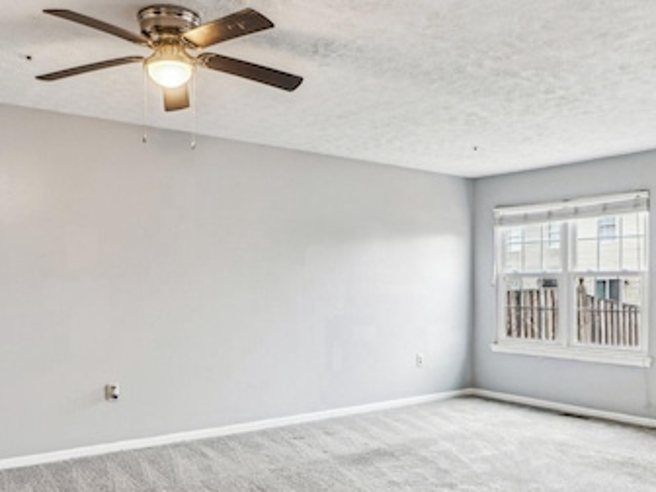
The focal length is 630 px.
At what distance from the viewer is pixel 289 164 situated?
224 inches

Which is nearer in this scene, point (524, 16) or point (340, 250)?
point (524, 16)

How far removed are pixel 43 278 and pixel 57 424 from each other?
1038 millimetres

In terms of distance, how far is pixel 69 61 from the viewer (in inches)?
138

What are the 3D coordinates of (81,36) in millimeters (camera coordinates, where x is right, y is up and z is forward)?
(-1220, 1023, 3139)

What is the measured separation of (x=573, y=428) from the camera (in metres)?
5.39

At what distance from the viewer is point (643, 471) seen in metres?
4.18

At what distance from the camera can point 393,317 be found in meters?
6.38

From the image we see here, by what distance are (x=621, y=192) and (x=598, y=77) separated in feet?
7.76

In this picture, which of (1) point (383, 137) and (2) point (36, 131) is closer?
(2) point (36, 131)

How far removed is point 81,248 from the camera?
14.7ft

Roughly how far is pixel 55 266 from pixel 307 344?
2.31m

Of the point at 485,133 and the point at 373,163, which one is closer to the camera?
the point at 485,133

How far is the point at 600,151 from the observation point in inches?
227

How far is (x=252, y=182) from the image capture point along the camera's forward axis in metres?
5.43

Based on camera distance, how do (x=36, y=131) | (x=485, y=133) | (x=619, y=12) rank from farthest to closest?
(x=485, y=133) → (x=36, y=131) → (x=619, y=12)

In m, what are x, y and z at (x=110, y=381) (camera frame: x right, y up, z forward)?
(-1.62, -1.01, 4.51)

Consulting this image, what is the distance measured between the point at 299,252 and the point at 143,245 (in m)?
1.48

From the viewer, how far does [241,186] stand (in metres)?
5.36

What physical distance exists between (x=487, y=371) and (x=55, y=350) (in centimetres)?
459

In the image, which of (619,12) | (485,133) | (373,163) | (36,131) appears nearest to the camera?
(619,12)

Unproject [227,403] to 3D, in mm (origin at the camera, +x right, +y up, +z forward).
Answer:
(-844, -1319, 5119)

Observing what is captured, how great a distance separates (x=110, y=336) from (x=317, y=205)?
2.25m
